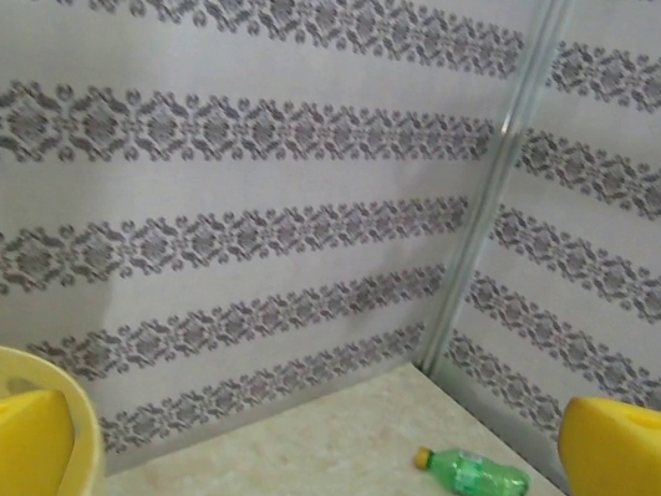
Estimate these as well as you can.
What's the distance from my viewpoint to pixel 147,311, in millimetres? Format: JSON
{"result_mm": 571}

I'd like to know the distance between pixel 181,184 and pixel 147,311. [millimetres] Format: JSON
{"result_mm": 160}

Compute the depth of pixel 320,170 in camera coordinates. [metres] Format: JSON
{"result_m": 0.638}

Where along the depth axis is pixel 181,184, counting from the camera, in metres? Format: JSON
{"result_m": 0.526}

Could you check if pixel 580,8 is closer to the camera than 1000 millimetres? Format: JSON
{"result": true}

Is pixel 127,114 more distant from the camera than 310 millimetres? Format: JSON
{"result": true}

